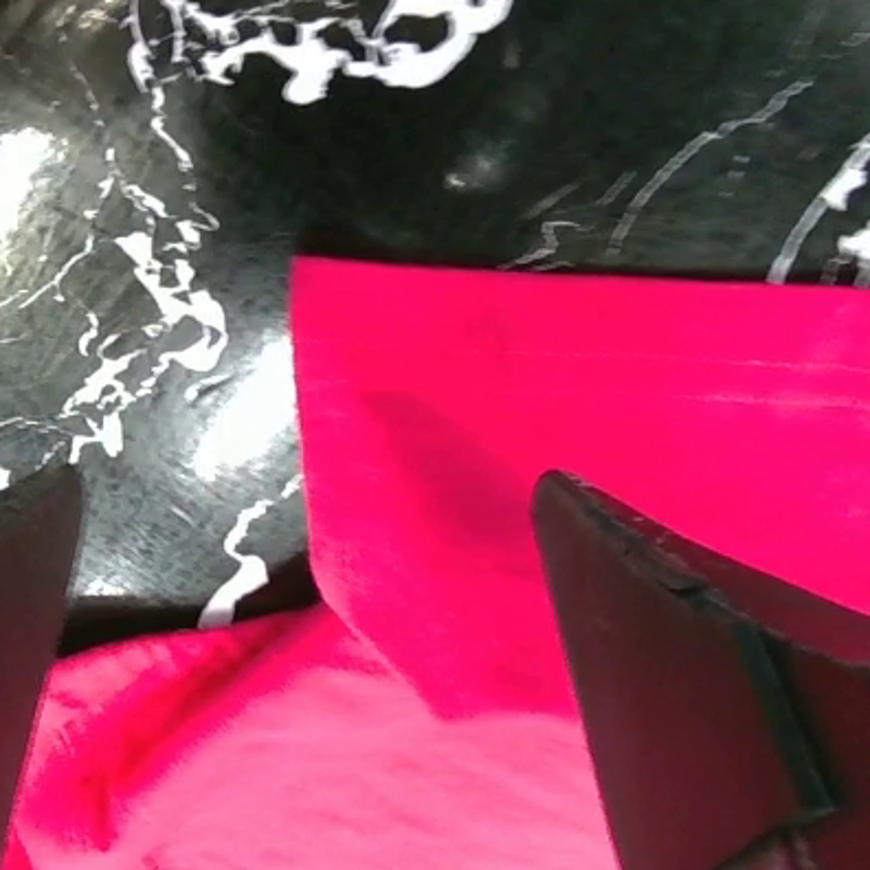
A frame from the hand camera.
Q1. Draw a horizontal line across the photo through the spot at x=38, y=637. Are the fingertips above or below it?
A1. In the photo, the fingertips are above the spot at x=38, y=637.

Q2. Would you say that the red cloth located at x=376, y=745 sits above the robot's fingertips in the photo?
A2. No.

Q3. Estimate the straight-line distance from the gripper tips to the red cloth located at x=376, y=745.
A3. That's about 10.1 centimeters.

